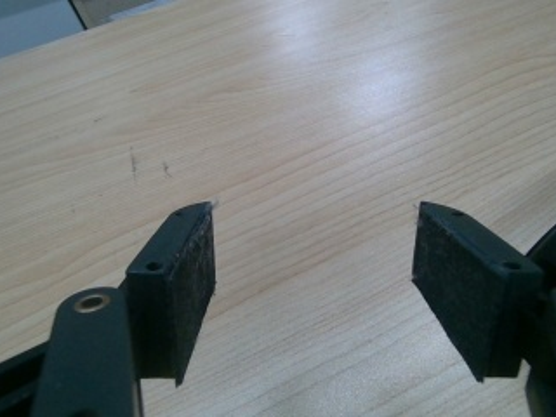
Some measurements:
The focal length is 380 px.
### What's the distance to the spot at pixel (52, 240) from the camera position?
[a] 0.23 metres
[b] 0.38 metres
a

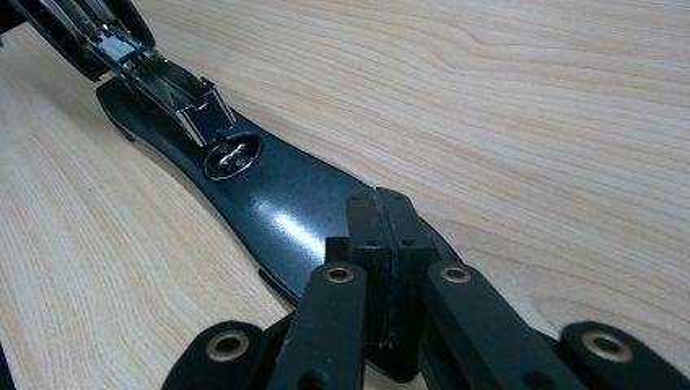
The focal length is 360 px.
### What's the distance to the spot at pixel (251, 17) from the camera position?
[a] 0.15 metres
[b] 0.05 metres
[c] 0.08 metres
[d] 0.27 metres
d

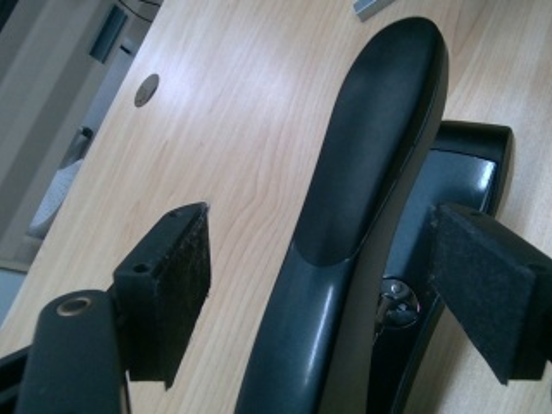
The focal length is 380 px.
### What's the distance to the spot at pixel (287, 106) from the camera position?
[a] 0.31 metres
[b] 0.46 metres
a

